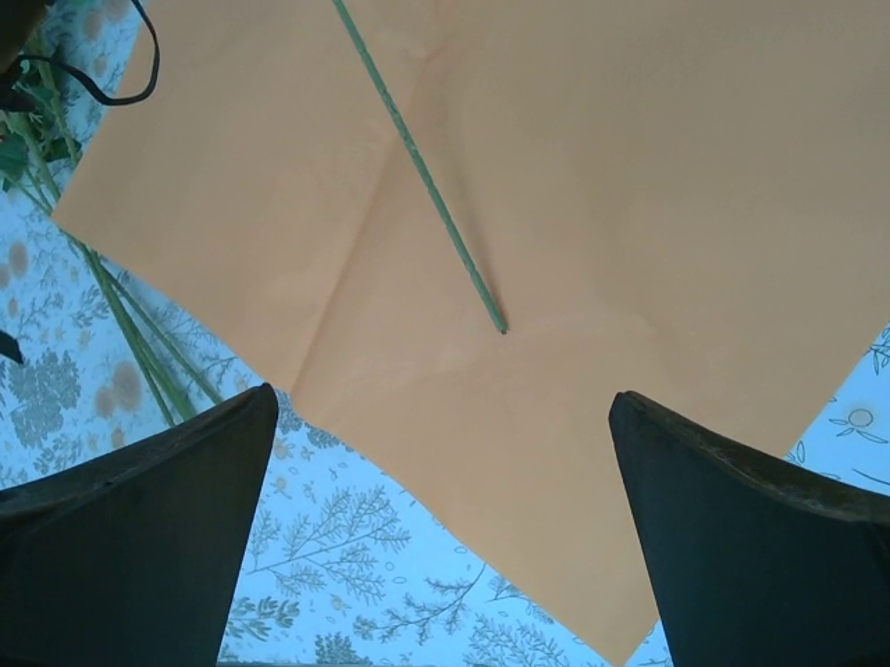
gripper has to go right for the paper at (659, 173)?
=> yes
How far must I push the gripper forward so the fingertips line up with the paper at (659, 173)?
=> 15.6 cm
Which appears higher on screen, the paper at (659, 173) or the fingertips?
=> the paper at (659, 173)
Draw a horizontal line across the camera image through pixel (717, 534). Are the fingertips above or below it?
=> above
